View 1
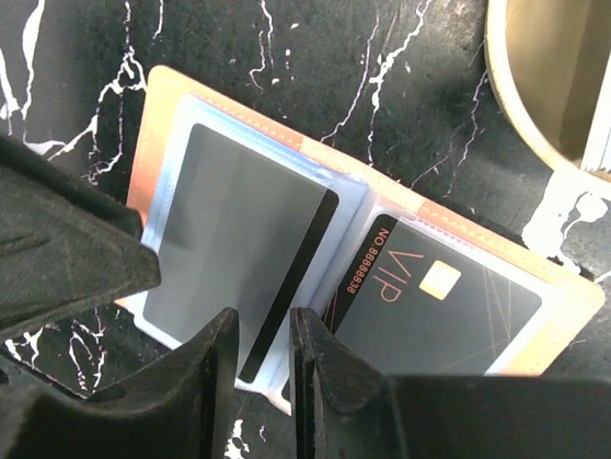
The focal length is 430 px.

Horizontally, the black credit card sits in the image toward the right.
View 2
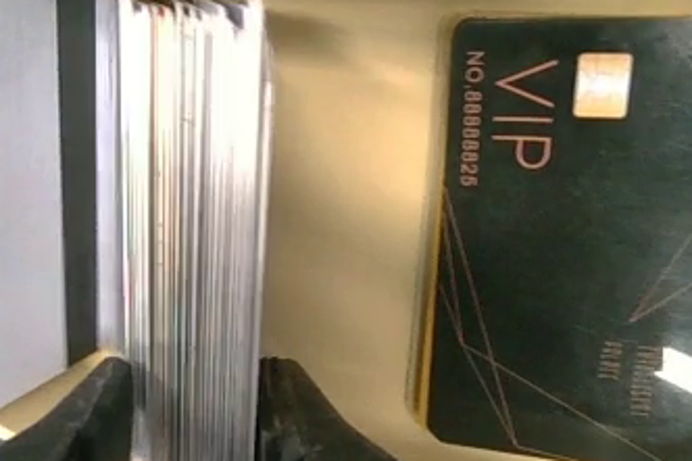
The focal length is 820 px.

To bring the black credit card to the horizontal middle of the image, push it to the left.
